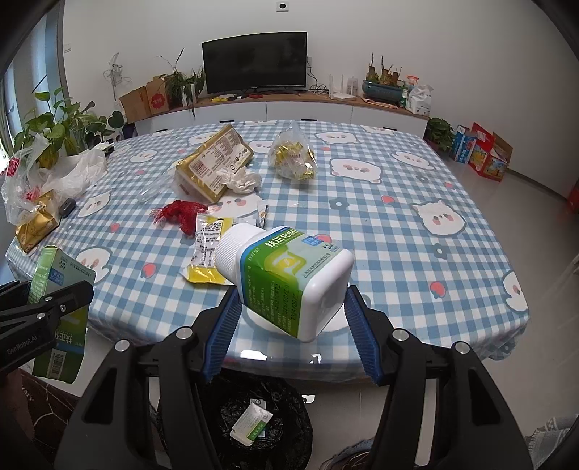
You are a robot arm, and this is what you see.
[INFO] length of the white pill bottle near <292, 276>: 7 cm
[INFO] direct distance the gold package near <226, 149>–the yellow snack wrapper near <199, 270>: 22 cm
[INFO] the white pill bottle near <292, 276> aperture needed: 5 cm
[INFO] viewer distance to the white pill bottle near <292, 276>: 9 cm
